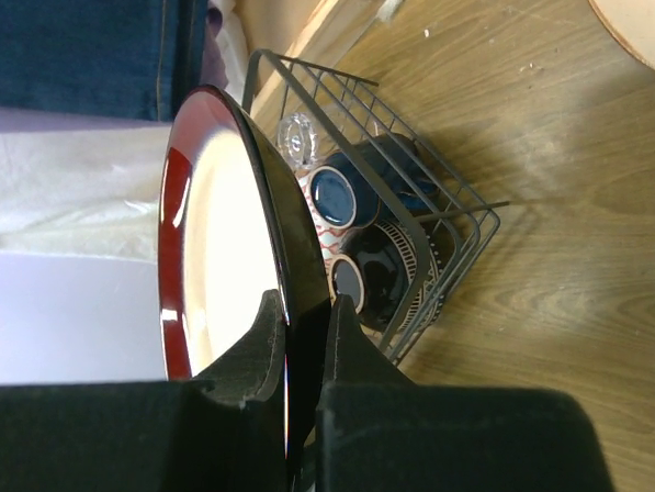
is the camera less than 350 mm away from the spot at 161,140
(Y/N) N.
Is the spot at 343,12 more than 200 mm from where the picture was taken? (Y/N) Y.
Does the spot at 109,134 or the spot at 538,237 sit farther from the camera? The spot at 109,134.
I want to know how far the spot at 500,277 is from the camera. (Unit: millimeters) 332 mm.
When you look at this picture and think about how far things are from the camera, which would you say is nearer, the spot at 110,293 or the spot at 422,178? The spot at 422,178.
